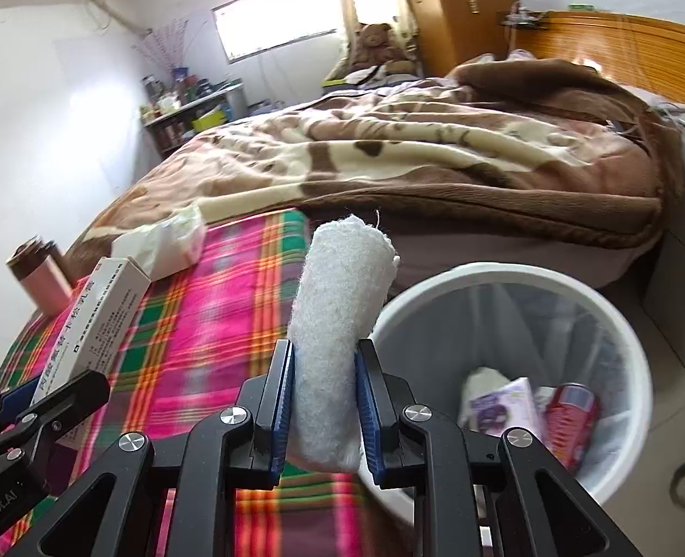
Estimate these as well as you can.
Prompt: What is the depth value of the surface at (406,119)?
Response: 85 cm.

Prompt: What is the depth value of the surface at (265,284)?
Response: 36 cm.

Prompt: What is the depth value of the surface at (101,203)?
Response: 154 cm.

